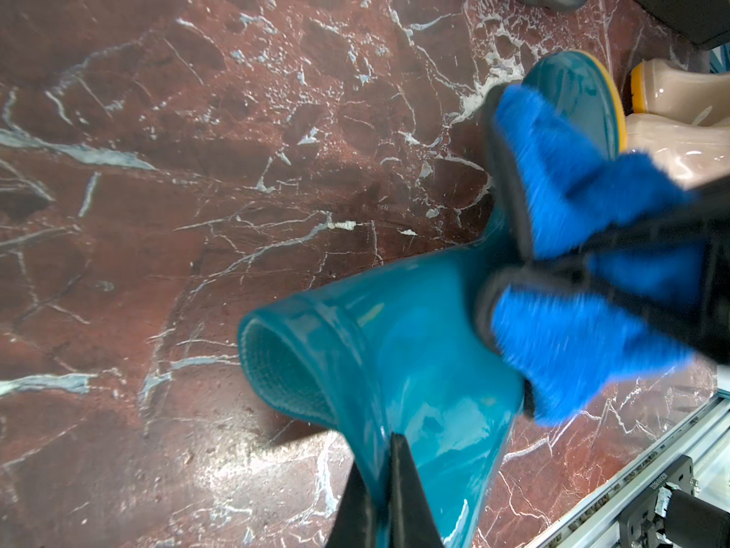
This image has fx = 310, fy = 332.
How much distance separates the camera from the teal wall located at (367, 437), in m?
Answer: I'd estimate 0.080 m.
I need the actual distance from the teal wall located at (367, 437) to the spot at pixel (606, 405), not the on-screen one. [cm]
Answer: About 42.0 cm, straight-line.
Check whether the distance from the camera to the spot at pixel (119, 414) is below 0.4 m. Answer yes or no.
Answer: yes
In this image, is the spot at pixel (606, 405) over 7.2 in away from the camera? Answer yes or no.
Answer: yes
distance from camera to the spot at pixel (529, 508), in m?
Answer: Close to 0.299 m.
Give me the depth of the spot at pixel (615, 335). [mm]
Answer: It's roughly 139 mm from the lens.
